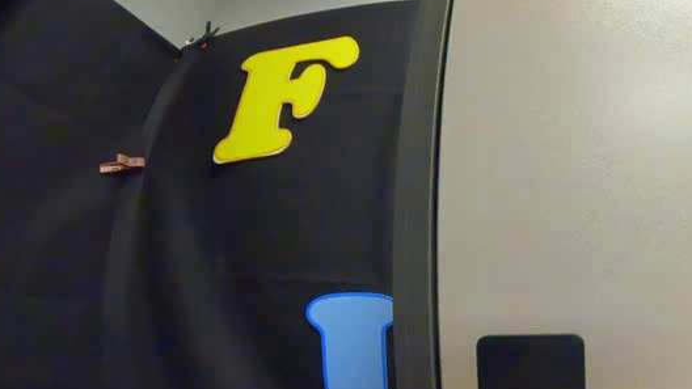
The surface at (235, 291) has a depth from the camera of 69.1 centimetres.
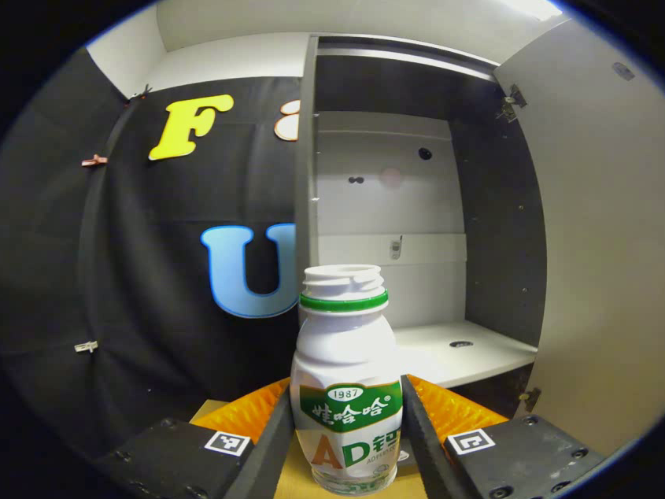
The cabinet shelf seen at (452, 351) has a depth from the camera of 35.5 centimetres.
